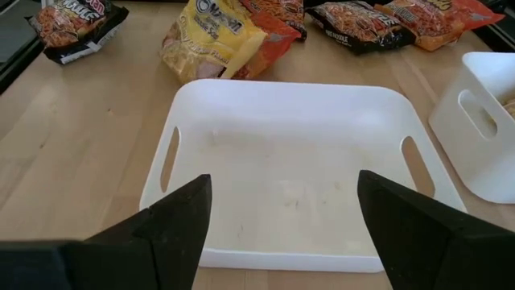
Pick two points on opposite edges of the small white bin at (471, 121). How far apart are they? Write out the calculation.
Real span ~ 13.7 cm
Opposite edges: (471, 52), (471, 191)
Span in the image = 191 - 52 = 139 px
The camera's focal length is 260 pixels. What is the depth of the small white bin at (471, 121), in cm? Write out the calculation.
Depth = focal length * real span / span in the image = 260 * 13.7 / 139 = 25.6 cm
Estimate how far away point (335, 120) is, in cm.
25.6
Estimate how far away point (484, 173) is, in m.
0.236
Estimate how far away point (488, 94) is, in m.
0.226
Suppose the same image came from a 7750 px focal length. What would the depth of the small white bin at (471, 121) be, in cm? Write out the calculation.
Depth = focal length * real span / span in the image = 7750 * 13.7 / 139 = 763.8 cm
